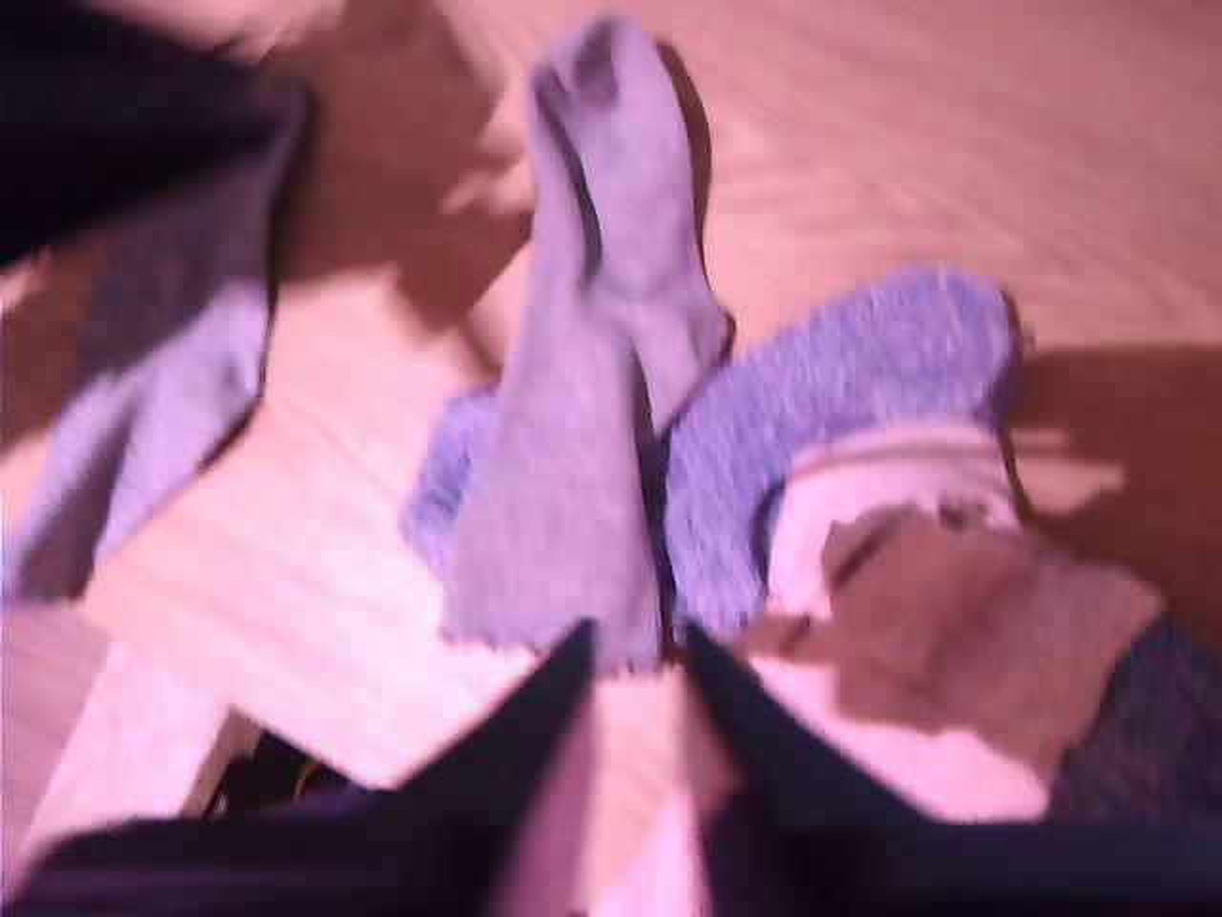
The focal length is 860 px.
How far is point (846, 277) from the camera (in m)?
0.320
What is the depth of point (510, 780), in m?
0.084
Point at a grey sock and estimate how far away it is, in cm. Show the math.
Location: (621, 319)
Edge pixels: (522, 327), (714, 360)
Span in pixels = √((714 − 522)² + (360 − 327)²) = 195 px
Physical span ≈ 7.1 cm
Depth = focal length × physical span ÷ span in pixels = 860 × 7.1 ÷ 195 = 31.3 cm
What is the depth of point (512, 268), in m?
0.340
